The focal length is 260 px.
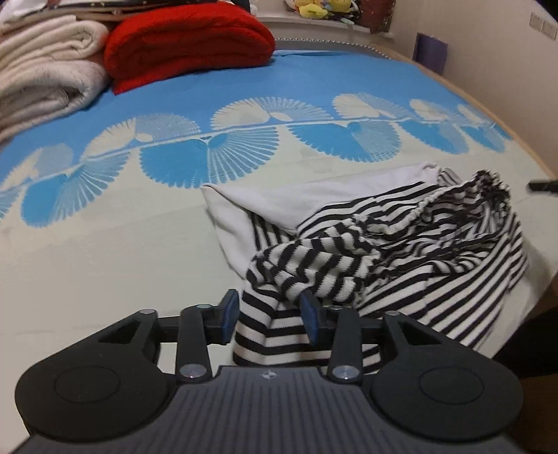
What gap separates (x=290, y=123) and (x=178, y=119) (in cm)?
25.0

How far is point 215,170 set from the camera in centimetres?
41.0

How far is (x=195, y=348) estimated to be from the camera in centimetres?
6.9

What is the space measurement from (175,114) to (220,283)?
17.72 inches

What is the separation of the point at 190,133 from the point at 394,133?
0.46 m

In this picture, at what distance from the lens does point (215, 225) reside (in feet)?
1.07

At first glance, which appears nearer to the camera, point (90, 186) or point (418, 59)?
point (90, 186)

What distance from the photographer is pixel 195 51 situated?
64.4 centimetres

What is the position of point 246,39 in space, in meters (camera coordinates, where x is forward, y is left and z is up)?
(0.657, 0.084, 0.613)

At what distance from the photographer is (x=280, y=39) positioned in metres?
1.09

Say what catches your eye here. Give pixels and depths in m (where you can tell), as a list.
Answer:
- bedsheet (244,73): 0.727 m
- red blanket (188,45): 0.614 m
- striped garment (401,244): 0.254 m
- cream blankets (45,70)

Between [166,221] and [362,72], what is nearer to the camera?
[166,221]

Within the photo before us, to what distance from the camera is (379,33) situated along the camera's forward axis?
46.43 inches

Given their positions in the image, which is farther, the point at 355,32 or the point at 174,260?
the point at 355,32

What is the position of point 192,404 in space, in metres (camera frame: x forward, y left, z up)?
(0.047, 0.018, -0.039)

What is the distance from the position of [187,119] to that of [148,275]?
38.7cm

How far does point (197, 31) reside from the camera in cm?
57.9

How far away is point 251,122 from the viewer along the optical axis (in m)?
0.52
